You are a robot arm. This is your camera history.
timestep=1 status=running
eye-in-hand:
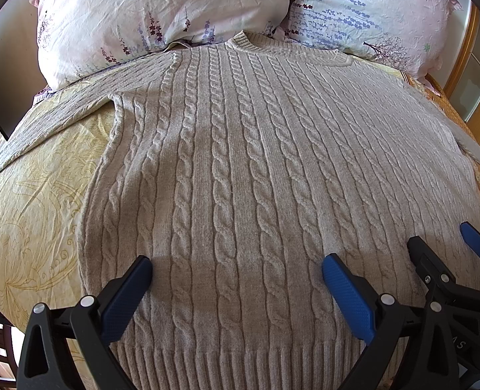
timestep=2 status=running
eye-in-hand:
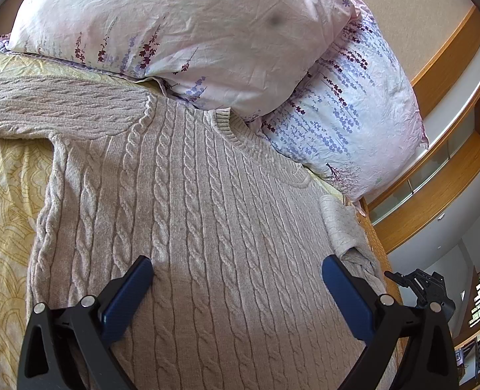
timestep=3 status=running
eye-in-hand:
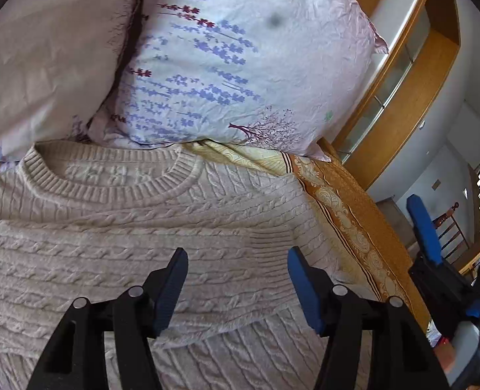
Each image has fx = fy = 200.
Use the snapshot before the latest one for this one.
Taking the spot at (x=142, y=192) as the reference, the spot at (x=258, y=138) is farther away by 0.223 m.
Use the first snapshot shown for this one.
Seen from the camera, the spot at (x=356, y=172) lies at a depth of 0.141 m.
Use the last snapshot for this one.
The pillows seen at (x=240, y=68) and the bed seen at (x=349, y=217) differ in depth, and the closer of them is the pillows.
